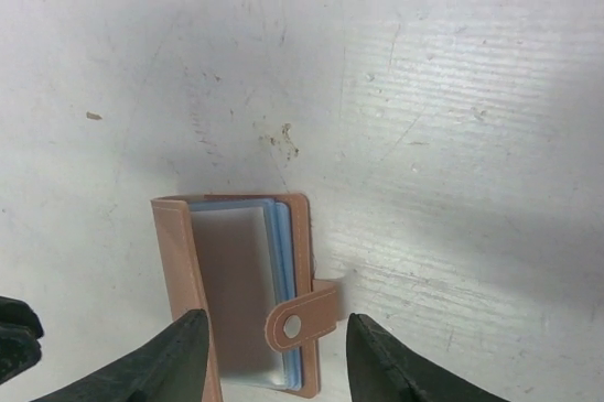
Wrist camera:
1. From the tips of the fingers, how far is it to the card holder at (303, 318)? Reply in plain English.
0.066 m away.
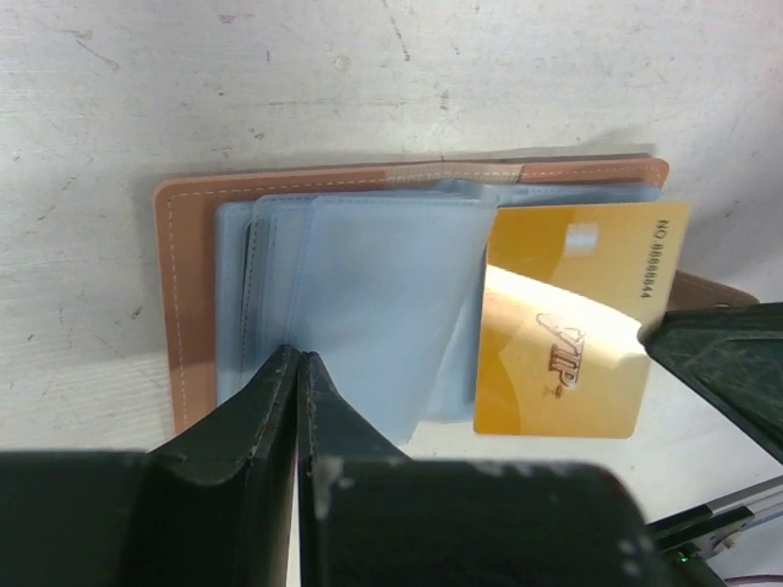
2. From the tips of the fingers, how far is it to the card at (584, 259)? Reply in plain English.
0.089 m away.
